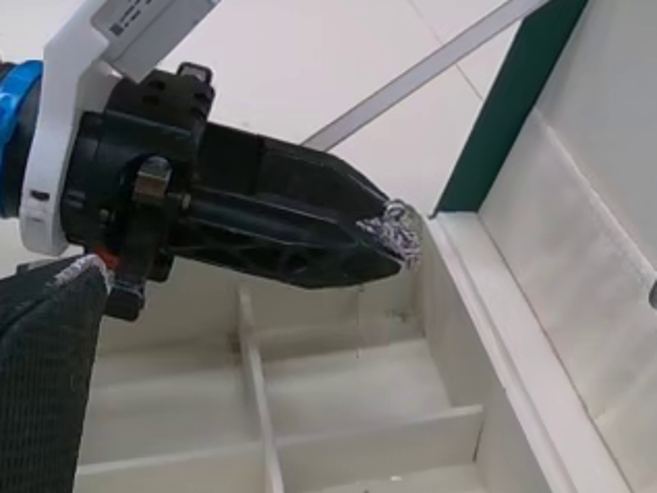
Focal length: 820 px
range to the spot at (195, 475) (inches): 11
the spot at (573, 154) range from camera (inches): 11
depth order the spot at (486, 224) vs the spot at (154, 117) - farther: spot at (486, 224)
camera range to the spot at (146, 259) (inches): 9
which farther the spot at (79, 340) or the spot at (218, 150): spot at (218, 150)
